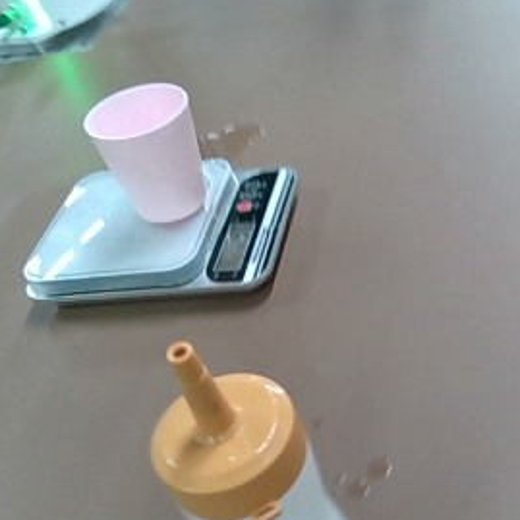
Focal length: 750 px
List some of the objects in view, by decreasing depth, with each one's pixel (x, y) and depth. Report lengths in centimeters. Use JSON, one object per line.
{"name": "digital kitchen scale", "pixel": [97, 248], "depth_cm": 58.0}
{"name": "pink cup", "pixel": [145, 134], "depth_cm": 51.2}

